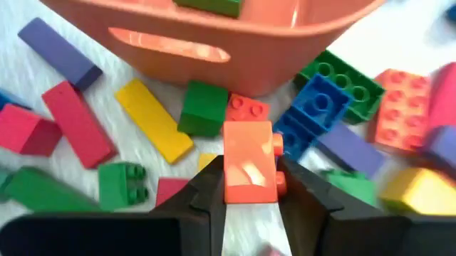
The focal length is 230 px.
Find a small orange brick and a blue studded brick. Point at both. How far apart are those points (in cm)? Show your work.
Small orange brick: at (249, 161), depth ≈ 8.9 cm
Blue studded brick: at (313, 114), depth ≈ 16.4 cm
Offset in the image plane ≈ 5.7 cm
Depth offset = 16.4 − 8.9 = 7.5 cm
Straight-line distance = √(offset in the image plane² + depth offset²) = √(5.7² + 7.5²) = 9.4 cm
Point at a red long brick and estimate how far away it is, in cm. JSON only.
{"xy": [77, 122], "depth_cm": 18.5}
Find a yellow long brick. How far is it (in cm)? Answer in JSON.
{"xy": [153, 119], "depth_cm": 18.5}
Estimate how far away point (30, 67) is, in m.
0.21
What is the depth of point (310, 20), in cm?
18.5
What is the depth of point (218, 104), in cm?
16.8
